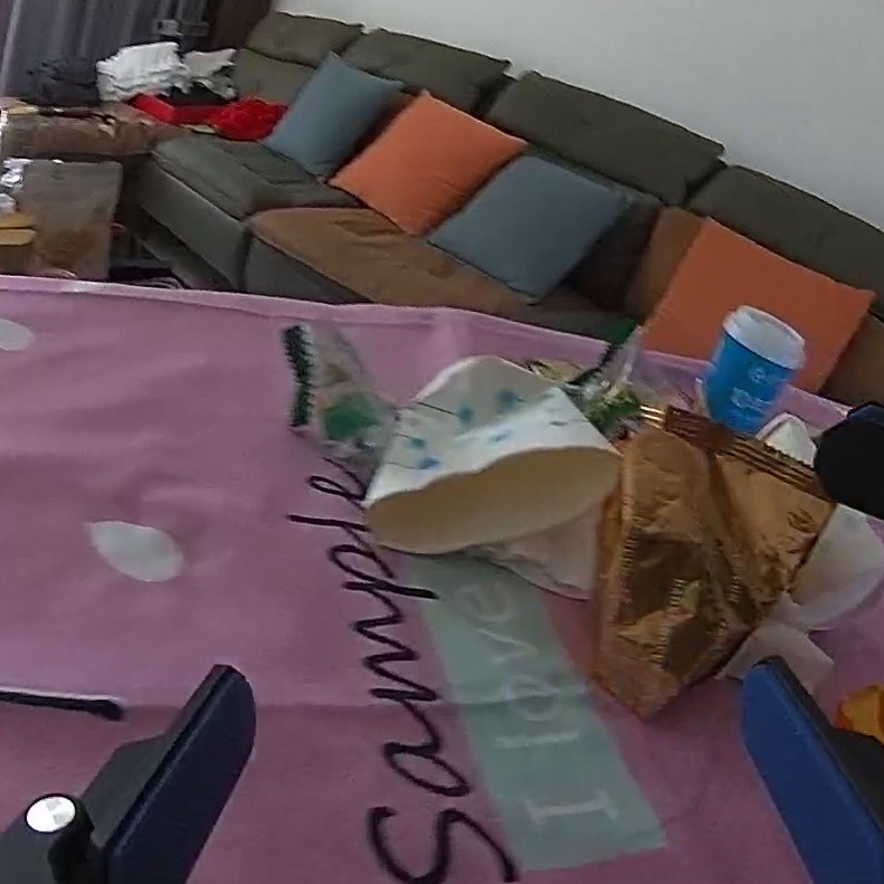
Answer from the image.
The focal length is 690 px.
[request] Keeping the crushed paper cup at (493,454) visible while masking the thin dark strip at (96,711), from which side of the image should a card slide in: right or left?
[reply] Left.
[request] If the crushed paper cup were perfectly sharp in this shot, would any blur on the thin dark strip come from it being in front of the focus or behind the focus?
[reply] In front of the focus.
[request] A cursor meant for the thin dark strip was placed on the crushed paper cup by mistake. Which direction, as seen in this photo, corrects it: right or left?
[reply] Left.
[request] Suppose the thin dark strip and the crushed paper cup were shifted, keeping their distances from the camera, so it looked straight through both. Which would be at the back, the crushed paper cup or the thin dark strip?
[reply] The crushed paper cup.
[request] Taking image rows numbered from the bottom, is the row of the crushed paper cup minus the row of the thin dark strip positive or negative?
[reply] Positive.
[request] With y measured upward from the image's bottom edge, is the y of the crushed paper cup less than the y of the thin dark strip?
[reply] No.
